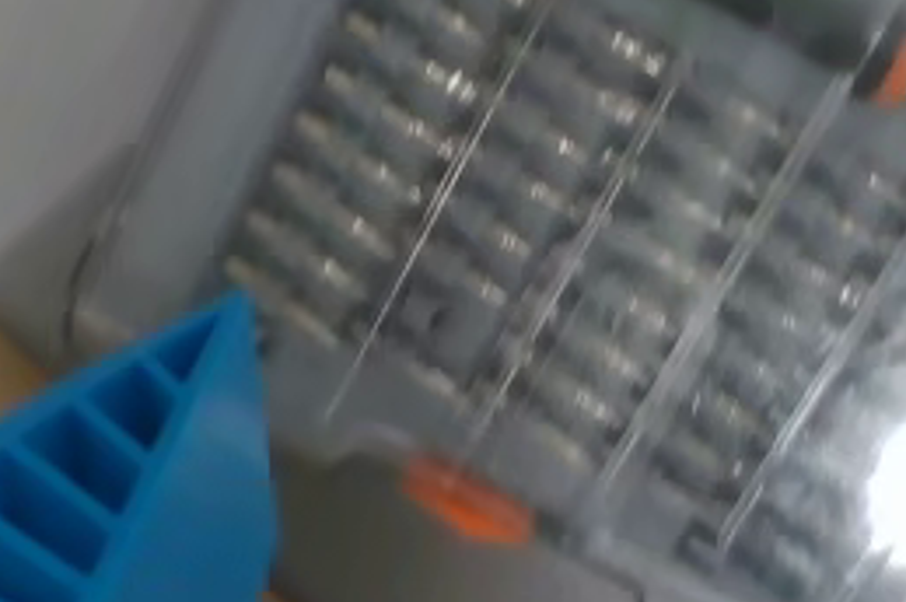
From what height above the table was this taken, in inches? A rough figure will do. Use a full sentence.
The camera is 14 inches above the table.
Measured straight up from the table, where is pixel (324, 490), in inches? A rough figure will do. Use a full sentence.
Relative to the table, the height of pixel (324, 490) is 0 inches.
